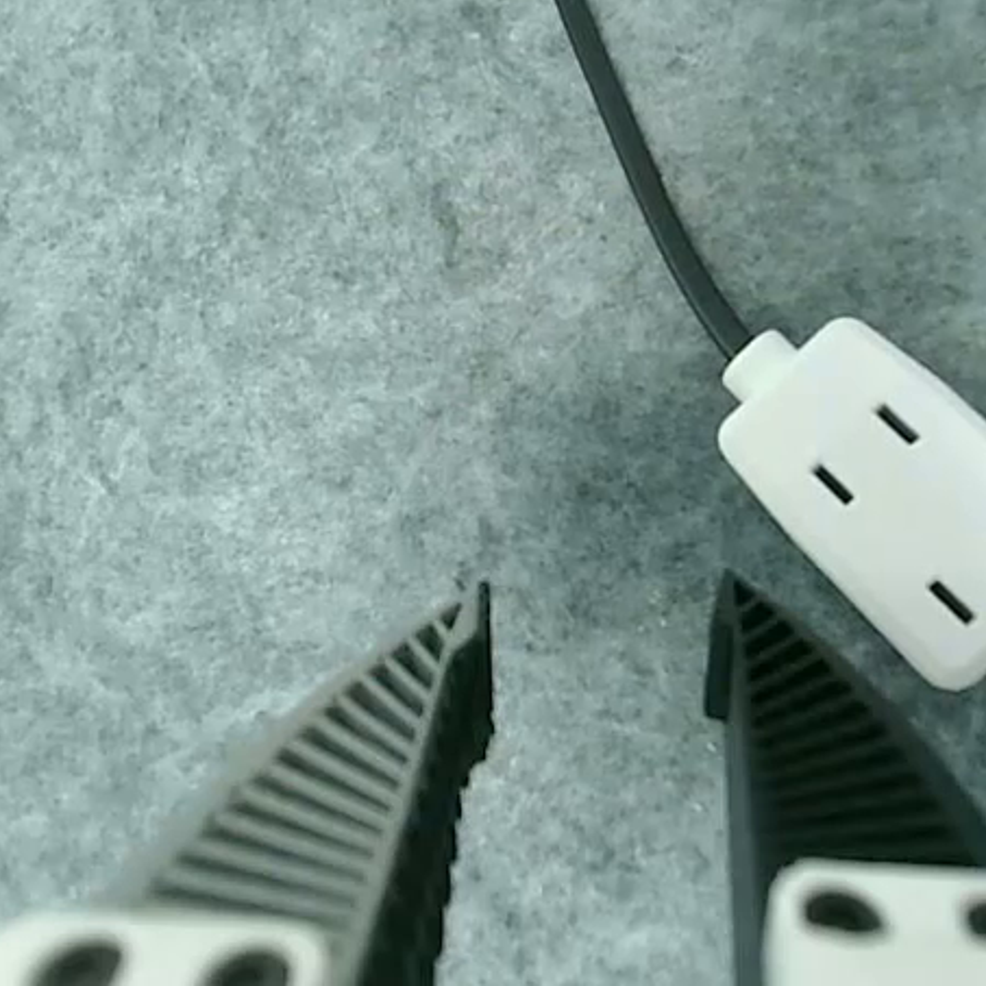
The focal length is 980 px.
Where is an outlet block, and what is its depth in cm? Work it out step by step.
Position in the image: (917, 503)
Edge pixels: (815, 562), (974, 410)
Apparent size = √((974 − 815)² + (562 − 410)²) = 220 px
Physical size ≈ 2.9 cm
Distance = focal length × physical size / apparent size = 980 × 2.9 / 220 = 12.9 cm
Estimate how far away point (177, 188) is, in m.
0.19
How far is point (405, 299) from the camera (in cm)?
17.5
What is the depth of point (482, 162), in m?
0.17
